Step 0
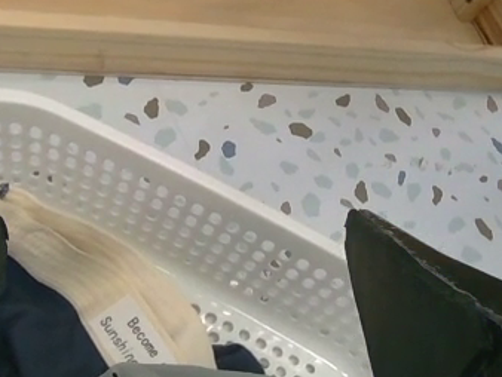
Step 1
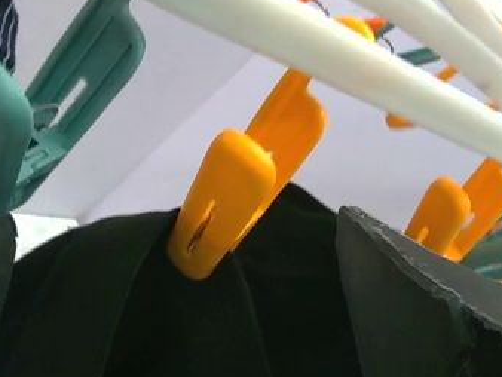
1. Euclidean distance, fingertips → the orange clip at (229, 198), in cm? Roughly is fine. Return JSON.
{"answer_cm": 3}
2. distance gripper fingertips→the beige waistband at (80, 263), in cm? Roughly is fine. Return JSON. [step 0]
{"answer_cm": 20}
